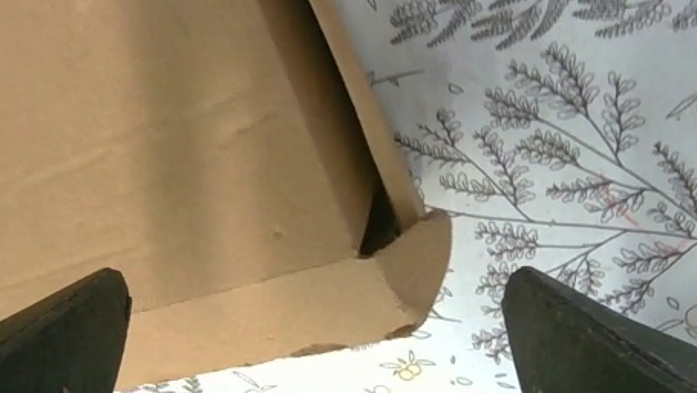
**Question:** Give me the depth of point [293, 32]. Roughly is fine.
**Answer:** Roughly 17 cm.

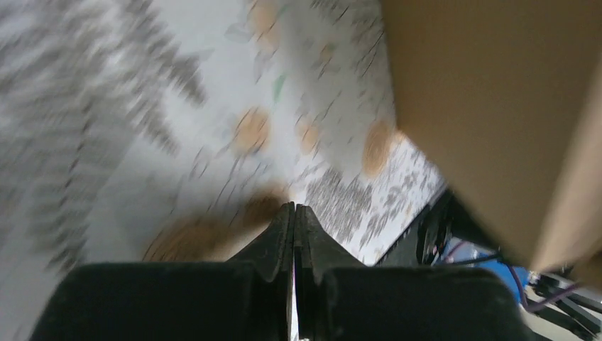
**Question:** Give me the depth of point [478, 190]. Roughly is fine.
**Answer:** Roughly 16 cm.

